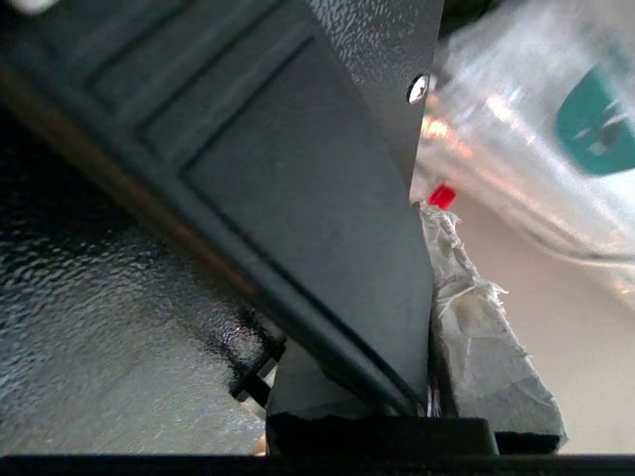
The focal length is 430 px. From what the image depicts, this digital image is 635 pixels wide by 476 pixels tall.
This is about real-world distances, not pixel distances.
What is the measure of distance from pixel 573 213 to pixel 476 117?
0.14 m

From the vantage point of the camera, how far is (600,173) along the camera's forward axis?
335 millimetres

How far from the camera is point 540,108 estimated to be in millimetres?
316

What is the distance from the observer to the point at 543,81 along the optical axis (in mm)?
308

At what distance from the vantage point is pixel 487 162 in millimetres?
354

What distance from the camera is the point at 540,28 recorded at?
29.8 cm

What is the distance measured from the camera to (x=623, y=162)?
327 millimetres

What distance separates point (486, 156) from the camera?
1.146 ft

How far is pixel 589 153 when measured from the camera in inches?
13.00

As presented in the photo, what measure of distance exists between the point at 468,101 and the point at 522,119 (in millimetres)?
48

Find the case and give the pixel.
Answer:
[297, 217]

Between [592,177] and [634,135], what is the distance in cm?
4.3

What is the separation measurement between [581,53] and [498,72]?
0.253ft

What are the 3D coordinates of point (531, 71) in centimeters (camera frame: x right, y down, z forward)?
(16.0, -12.5, 30.4)

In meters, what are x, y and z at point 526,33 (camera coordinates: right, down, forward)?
(0.152, -0.149, 0.294)
